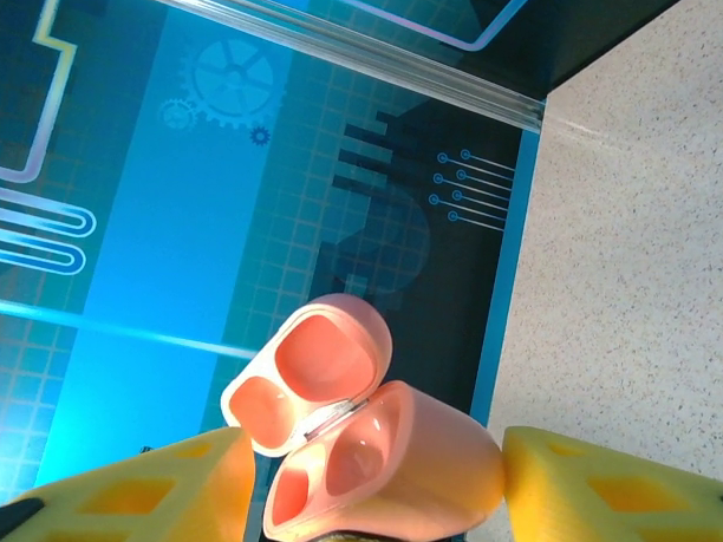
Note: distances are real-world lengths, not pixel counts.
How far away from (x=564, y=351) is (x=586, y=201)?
0.195m

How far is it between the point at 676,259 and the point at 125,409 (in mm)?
699

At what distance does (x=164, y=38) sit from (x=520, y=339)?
685 mm

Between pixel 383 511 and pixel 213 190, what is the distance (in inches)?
26.53

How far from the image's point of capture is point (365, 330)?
0.084 meters

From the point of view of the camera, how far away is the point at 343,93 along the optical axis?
750 millimetres

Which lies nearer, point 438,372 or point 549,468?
point 549,468

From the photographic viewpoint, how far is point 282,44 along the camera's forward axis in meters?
0.729

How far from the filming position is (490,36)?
664 mm

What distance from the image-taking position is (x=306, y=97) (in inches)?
28.97

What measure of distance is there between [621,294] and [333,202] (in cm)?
42.8

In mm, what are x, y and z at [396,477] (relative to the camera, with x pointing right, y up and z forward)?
(6, -34, 75)

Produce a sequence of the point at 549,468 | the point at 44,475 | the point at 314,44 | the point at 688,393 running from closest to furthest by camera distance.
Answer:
1. the point at 549,468
2. the point at 688,393
3. the point at 44,475
4. the point at 314,44

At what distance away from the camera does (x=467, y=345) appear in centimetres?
76.9

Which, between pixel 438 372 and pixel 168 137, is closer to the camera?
pixel 168 137

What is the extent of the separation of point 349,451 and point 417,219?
27.17 inches

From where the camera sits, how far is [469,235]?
30.89 inches

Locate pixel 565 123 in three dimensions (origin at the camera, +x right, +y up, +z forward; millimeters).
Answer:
(302, 219, 679)

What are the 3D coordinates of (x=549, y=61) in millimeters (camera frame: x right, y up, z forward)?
(281, 312, 685)

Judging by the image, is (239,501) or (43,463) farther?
(43,463)

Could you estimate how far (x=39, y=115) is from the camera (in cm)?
64.6

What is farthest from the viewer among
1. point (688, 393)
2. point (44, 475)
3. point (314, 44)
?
point (314, 44)

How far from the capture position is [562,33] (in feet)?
2.044
